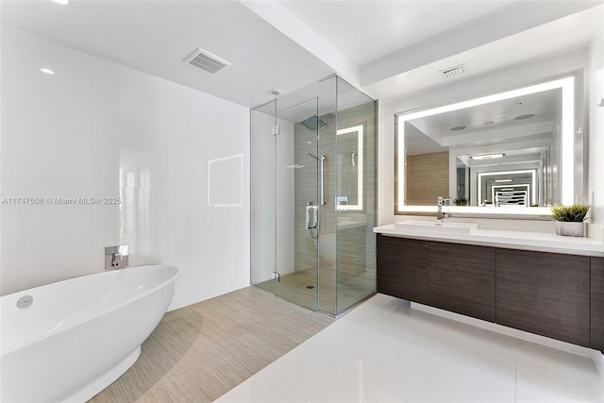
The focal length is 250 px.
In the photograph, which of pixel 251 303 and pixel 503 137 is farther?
pixel 251 303

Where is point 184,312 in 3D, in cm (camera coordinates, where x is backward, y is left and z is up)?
(-263, 125, -118)

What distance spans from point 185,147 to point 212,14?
1.49m

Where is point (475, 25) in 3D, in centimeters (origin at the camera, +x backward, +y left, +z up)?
(-198, -138, 140)

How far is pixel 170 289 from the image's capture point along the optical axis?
1.89 m

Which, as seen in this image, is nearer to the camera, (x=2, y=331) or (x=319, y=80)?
(x=2, y=331)

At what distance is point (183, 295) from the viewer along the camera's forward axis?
2775 millimetres

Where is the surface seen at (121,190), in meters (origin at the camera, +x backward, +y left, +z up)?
(-2.36, 1.71, 0.11)

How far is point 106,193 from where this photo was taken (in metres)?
2.27

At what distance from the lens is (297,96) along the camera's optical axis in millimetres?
2918

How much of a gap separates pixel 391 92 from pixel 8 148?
344 cm

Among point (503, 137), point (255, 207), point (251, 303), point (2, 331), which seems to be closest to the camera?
point (2, 331)

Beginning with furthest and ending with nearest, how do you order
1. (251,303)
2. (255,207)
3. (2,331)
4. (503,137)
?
(255,207) > (251,303) > (503,137) > (2,331)

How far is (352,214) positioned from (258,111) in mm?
1909

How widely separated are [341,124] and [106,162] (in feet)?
7.51

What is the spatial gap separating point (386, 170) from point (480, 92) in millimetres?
1177

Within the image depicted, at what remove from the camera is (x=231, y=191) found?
325 cm

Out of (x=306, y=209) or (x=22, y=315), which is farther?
(x=306, y=209)

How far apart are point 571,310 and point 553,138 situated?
1.39 metres

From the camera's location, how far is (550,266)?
1.80m

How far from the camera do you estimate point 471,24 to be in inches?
78.5

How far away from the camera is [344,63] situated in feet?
8.23

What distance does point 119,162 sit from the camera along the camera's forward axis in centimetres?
234
